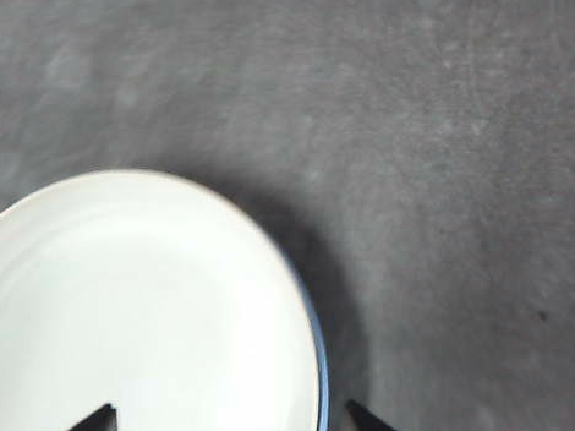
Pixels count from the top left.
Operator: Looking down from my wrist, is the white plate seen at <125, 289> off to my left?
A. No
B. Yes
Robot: B
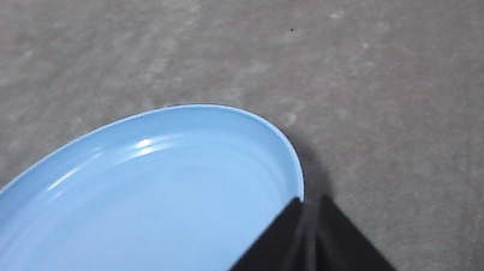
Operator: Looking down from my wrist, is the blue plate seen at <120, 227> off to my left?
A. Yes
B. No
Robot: A
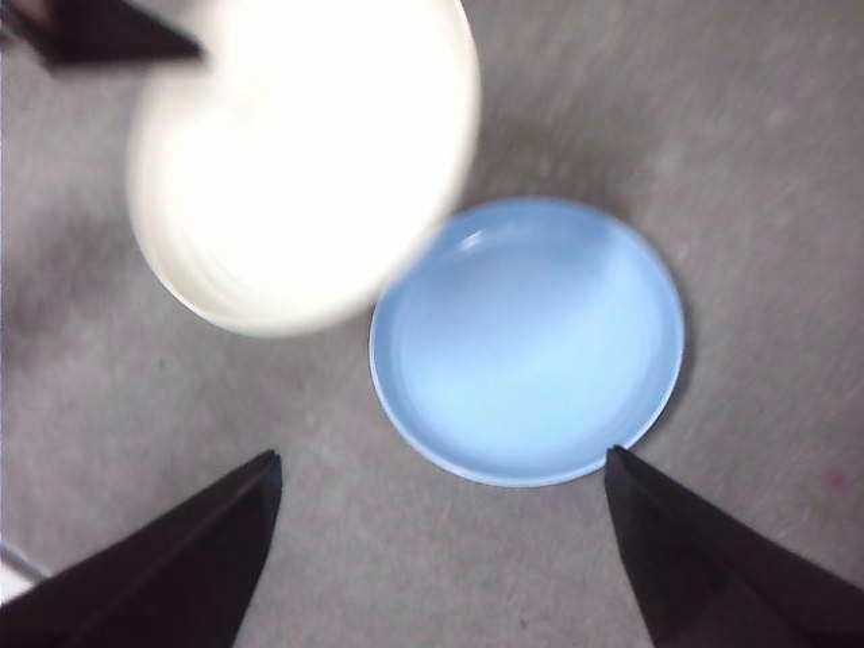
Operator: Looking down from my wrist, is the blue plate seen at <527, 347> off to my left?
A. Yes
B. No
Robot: B
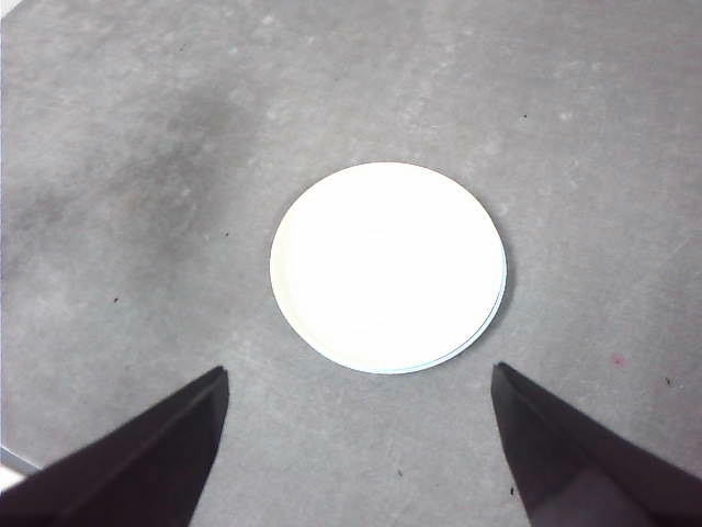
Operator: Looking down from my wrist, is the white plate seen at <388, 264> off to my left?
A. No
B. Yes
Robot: A
